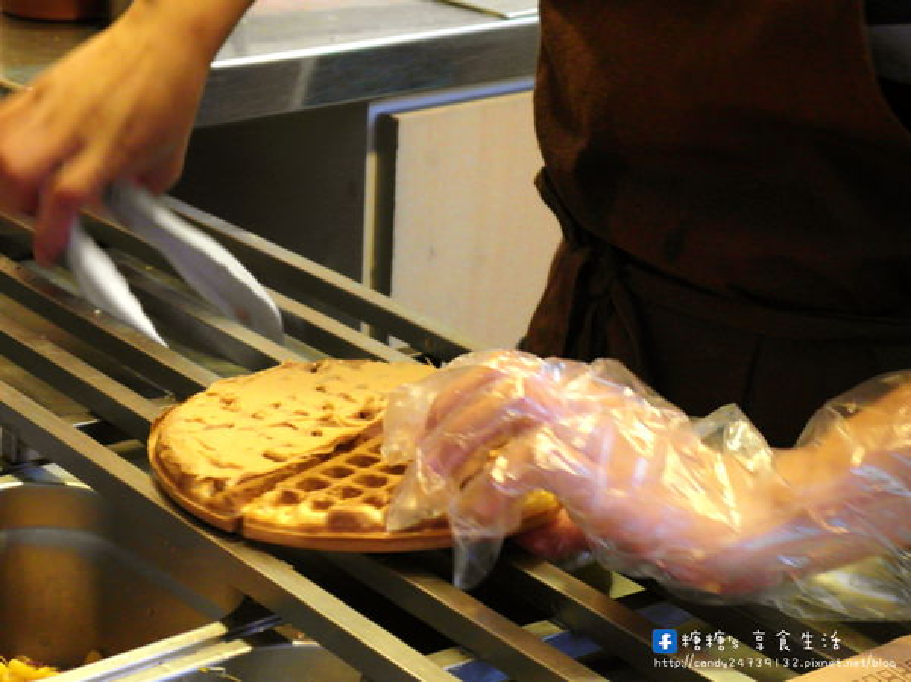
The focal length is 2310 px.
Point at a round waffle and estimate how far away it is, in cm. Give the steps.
Location: (298, 457)
Endpoints: (149, 436), (556, 503)
Size in pixels = sqrt((556 - 149)**2 + (503 - 436)**2) = 412 px
Physical size ~ 18.5 cm
Depth = focal length * physical size / size in pixels = 2310 * 18.5 / 412 = 103.7 cm
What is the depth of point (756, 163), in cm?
108.2
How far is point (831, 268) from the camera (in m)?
1.078
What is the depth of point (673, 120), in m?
1.095
